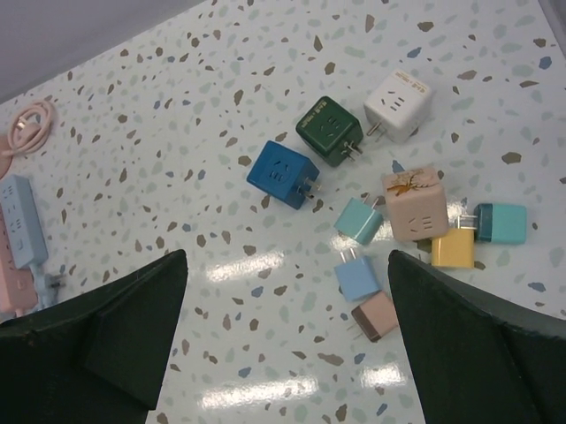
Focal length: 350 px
the blue cube plug at (281,172) depth estimate (centimeters):
41.0
the dark green plug at (329,128) measured width (centimeters):
7.5
the blue cube plug at (281,172) width, estimated (centimeters):
7.6
the dark green plug at (329,128) to the blue cube plug at (281,172) straight line (centimeters):
7.5
gripper opening for the teal plug at (360,221) (centimeters):
4.4
camera depth of the teal plug at (360,221) (centimeters):
40.4
the white adapter at (398,106) real width (centimeters):
6.7
